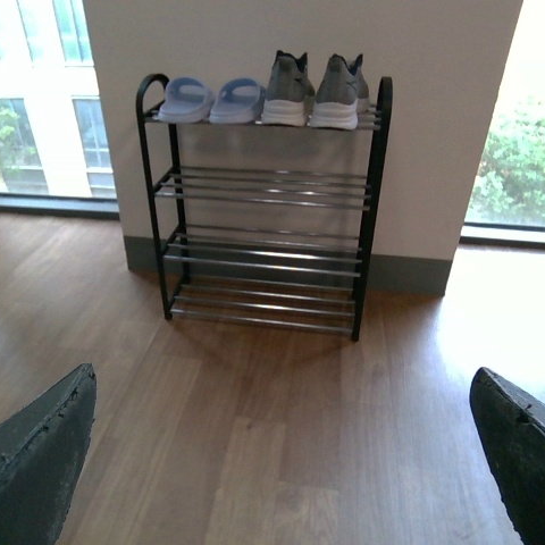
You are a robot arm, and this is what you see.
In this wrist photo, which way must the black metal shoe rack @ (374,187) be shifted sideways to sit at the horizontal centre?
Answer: left
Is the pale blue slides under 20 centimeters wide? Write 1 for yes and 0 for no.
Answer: 1
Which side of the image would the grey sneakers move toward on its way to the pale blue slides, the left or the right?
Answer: left
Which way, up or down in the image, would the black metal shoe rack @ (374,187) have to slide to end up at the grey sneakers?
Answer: up
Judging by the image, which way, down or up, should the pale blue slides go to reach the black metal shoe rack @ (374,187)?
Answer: down
